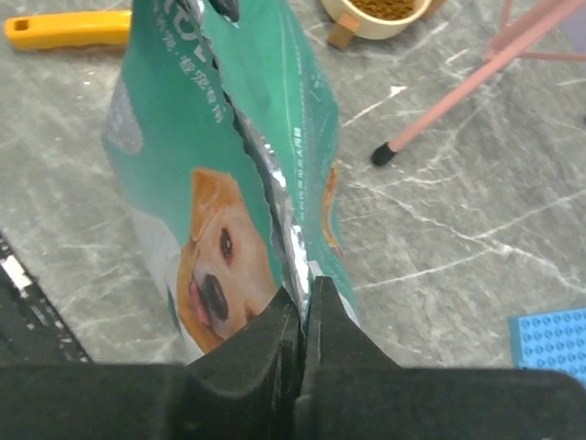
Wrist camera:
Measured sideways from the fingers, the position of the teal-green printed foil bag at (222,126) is 3 cm to the left.
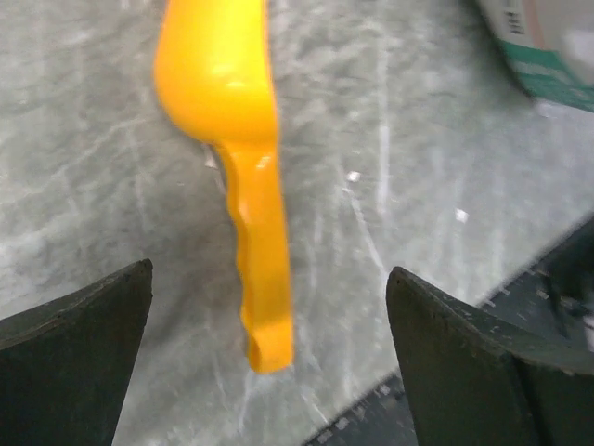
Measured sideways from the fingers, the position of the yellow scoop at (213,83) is 2 cm to the left.
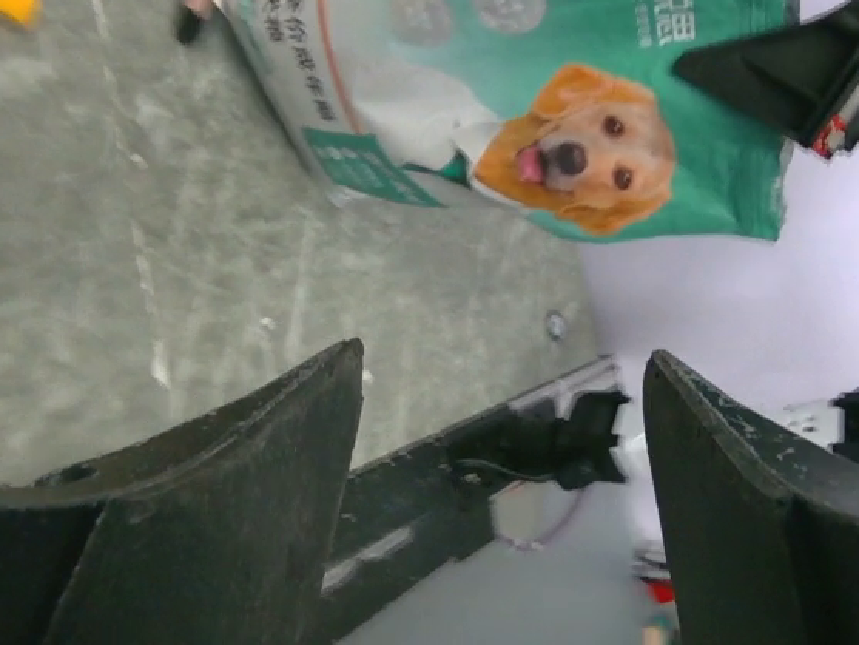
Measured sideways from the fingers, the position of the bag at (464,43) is 4 cm to the left.
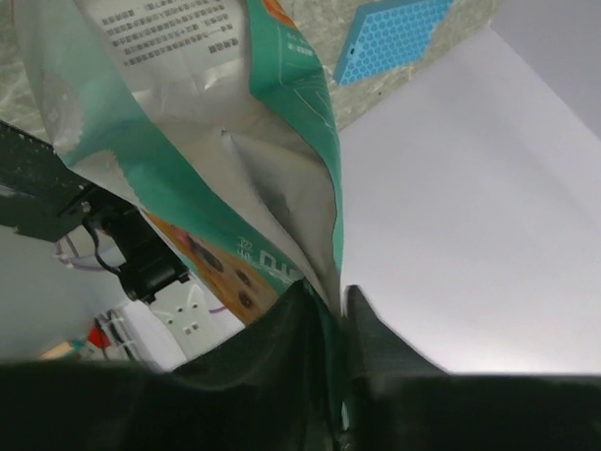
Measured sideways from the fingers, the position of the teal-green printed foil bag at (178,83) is 7 cm to the left.
